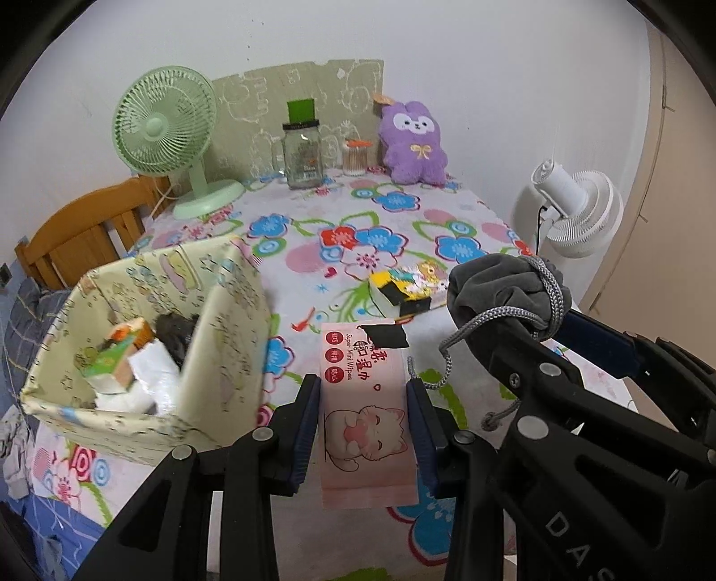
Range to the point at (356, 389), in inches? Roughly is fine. Estimated at 5in.
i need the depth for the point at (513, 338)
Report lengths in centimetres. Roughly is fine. I'd estimate 9cm.
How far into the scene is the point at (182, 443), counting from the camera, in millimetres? Depth: 93mm.
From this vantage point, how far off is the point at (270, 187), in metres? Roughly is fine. Close to 0.54m.
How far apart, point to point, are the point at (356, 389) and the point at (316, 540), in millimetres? Straight line: 114mm.
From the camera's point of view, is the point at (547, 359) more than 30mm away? yes
